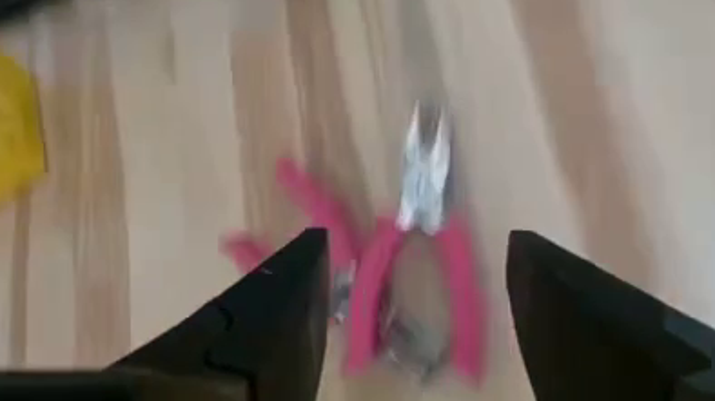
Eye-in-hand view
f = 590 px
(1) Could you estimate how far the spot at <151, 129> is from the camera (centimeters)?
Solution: approx. 39.0 centimeters
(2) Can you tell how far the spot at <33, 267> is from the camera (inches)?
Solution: approx. 16.1 inches
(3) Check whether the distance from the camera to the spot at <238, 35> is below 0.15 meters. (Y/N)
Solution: N
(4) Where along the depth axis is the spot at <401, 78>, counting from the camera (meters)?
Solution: approx. 0.320 meters
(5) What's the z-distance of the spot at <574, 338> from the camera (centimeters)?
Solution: approx. 7.9 centimeters
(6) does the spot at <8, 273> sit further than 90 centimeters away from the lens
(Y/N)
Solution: N
